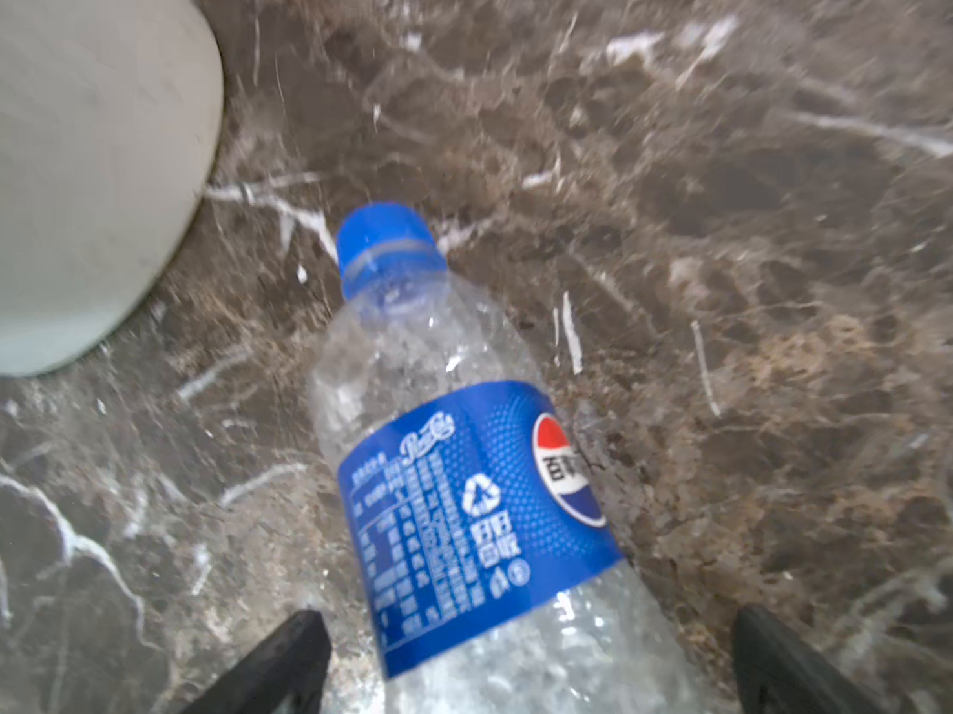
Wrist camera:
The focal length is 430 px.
**left or right to line up w/ the bin at [44, 168]?
(A) right
(B) left**
B

**Would moving the gripper 4.8 centimetres in its pointing direction leave it still before the bin at [44, 168]?
(A) Yes
(B) No**
A

**need the TCP aimed at the bin at [44, 168], camera frame up or down?
(A) down
(B) up**
B

